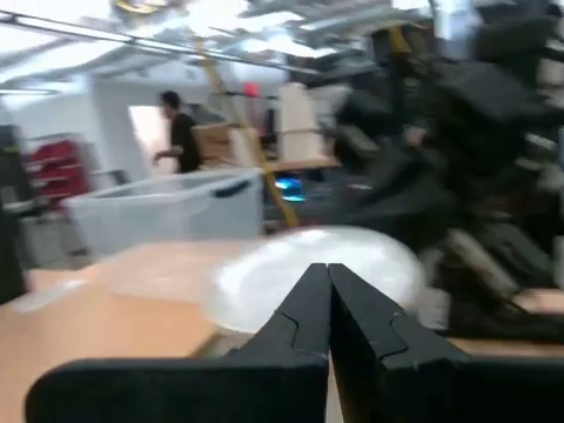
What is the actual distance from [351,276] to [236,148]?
92.42 inches

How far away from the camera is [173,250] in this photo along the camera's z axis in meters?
0.84

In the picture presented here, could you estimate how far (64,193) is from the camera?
556.0cm

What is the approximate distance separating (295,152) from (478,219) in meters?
2.16

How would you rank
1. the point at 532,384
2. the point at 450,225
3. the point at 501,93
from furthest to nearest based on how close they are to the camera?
the point at 450,225, the point at 501,93, the point at 532,384

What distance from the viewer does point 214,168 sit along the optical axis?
2671 millimetres

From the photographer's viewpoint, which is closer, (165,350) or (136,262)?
(165,350)

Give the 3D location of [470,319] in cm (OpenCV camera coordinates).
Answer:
(30.6, 17.4, 59.9)

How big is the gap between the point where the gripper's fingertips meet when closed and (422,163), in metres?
0.17

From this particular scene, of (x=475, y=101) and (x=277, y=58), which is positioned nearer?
(x=475, y=101)

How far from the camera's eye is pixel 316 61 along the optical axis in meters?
5.70

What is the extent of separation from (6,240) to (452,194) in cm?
119.1

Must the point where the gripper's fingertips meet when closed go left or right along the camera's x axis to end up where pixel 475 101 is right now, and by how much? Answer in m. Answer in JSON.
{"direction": "right", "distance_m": 0.099}

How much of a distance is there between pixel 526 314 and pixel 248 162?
6.298ft

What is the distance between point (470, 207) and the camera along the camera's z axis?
248 mm

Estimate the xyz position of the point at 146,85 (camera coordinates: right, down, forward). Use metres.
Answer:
(-1.966, -1.835, 5.623)

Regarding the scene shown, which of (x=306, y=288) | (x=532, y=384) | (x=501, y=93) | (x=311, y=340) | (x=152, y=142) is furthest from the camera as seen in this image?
(x=152, y=142)

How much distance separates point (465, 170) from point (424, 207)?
0.128 feet

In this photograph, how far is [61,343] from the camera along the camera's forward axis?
2.556ft

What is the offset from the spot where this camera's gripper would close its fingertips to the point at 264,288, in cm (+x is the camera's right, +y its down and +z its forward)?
(-2.1, 0.9, 3.7)

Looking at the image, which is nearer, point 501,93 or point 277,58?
point 501,93

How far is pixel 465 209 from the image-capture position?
24.8cm

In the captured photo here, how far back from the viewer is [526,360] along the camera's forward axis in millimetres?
35

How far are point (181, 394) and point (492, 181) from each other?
25.2 centimetres

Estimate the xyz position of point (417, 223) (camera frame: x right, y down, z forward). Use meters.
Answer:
(0.088, 0.008, 0.244)

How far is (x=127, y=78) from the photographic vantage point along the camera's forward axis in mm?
5556

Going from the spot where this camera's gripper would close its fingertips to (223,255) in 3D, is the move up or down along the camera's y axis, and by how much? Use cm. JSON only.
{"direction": "down", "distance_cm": 8.2}
